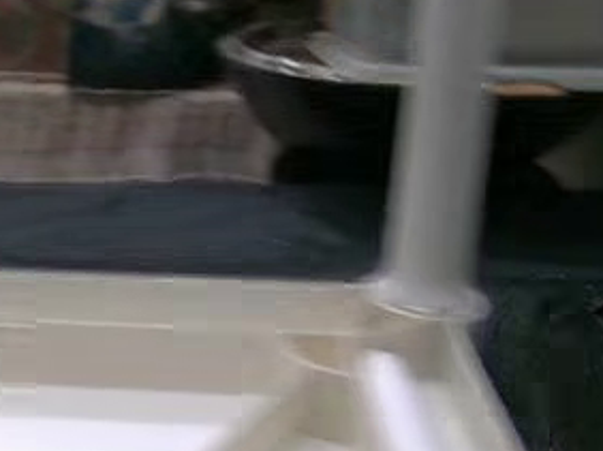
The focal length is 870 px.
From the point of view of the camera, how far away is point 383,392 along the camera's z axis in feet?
1.19

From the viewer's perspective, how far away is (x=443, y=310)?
1.274 ft

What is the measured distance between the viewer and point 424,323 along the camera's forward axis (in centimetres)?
38.8

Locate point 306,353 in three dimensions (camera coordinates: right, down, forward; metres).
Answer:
(0.002, 0.057, 0.388)

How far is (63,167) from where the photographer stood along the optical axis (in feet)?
3.26

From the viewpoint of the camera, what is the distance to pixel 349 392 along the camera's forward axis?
0.37 meters

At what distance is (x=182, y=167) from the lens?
0.99 metres

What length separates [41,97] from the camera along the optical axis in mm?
964

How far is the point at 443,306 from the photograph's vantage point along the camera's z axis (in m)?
0.39

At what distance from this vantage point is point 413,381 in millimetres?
377
